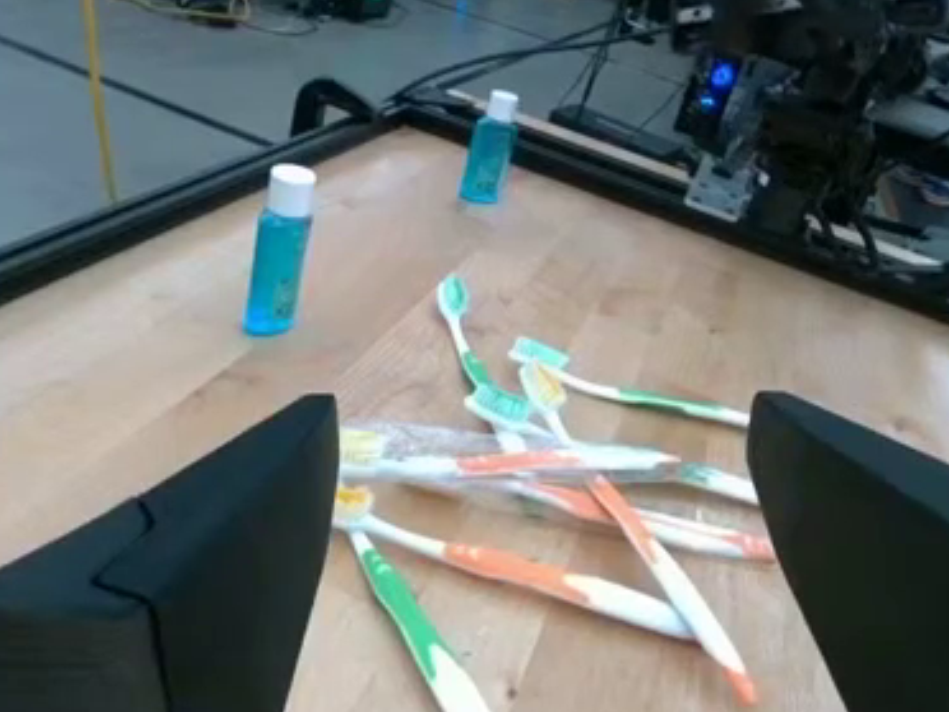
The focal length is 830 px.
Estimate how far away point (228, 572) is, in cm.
7.0
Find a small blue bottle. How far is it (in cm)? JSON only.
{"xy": [289, 205], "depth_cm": 41.4}
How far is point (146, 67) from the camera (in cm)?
347.9
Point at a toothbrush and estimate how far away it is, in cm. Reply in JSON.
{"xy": [590, 590], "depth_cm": 32.8}
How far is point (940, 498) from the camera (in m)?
0.073
